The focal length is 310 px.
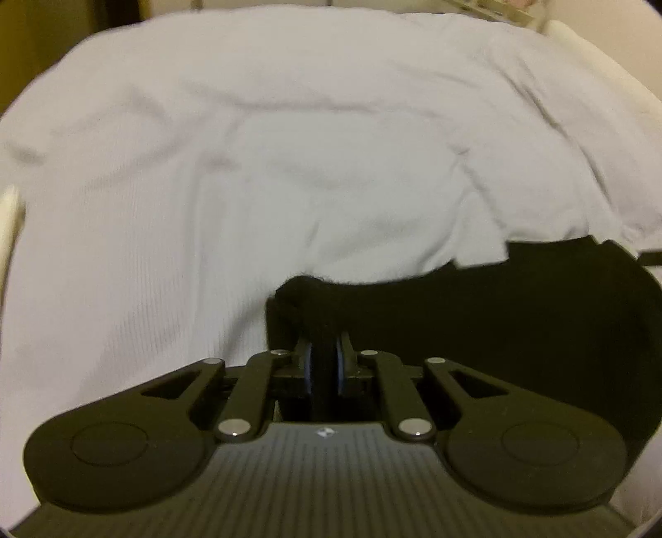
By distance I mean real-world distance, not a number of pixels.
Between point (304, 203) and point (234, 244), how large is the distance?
67 millimetres

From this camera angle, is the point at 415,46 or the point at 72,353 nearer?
the point at 72,353

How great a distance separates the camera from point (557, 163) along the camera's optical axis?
0.36 meters

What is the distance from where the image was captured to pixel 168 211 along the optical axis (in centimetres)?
20.6

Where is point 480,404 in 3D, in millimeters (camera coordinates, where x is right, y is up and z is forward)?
(38, -33, 66)

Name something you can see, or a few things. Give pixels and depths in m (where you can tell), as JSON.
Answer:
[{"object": "black garment", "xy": [518, 315]}, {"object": "white bed cover", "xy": [290, 144], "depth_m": 0.276}]

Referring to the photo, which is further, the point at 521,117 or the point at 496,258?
the point at 521,117

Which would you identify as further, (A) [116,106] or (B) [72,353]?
(A) [116,106]

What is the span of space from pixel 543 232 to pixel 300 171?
268mm

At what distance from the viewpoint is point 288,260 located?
210mm

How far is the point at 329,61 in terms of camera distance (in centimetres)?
39.5

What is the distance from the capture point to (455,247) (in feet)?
0.81

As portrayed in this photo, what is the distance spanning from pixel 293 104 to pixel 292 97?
1.6cm

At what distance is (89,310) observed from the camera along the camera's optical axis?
6.17 inches

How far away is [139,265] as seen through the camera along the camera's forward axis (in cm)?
18.1

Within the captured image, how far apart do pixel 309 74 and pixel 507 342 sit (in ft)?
1.28

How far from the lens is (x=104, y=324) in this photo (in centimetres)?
15.6

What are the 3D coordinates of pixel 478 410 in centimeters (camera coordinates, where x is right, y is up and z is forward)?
(3.7, -3.4, 6.4)
